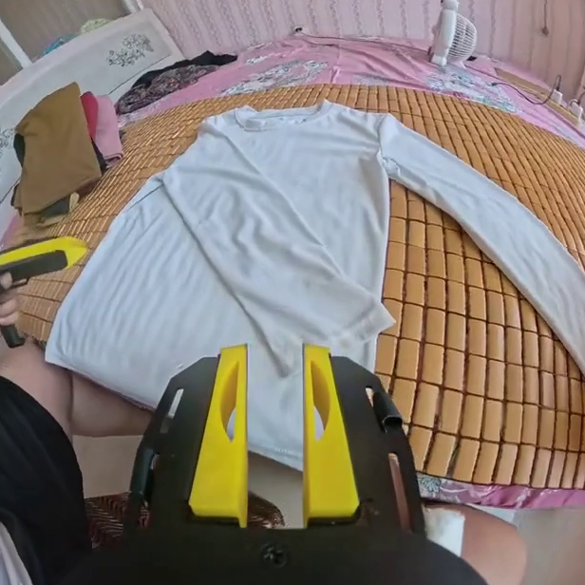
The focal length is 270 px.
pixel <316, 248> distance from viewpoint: 322 millimetres
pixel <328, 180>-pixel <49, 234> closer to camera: pixel <328, 180>
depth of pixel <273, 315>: 283 millimetres
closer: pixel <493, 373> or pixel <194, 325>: pixel <493, 373>
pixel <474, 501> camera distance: 178 millimetres
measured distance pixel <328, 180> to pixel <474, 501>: 448 millimetres
